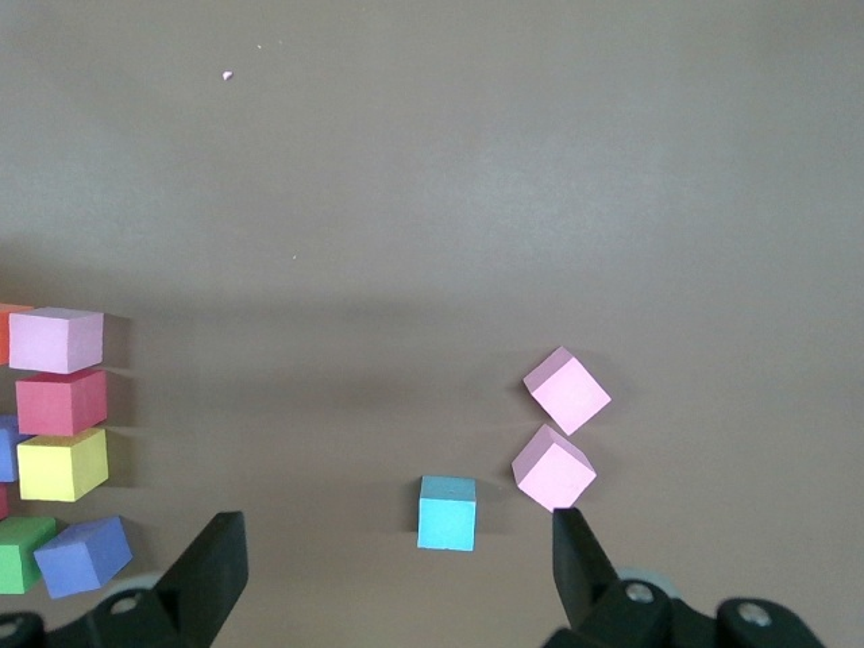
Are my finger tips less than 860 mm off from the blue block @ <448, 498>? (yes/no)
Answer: yes
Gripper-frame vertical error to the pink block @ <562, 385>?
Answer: down by 4.4 cm
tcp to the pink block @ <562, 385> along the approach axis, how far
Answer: approx. 37.0 cm
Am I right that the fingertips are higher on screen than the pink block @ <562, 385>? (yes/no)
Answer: no
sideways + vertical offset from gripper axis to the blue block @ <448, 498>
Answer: right by 2.9 cm / down by 17.4 cm
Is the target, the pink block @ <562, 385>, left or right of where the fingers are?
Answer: right
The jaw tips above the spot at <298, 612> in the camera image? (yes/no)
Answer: yes
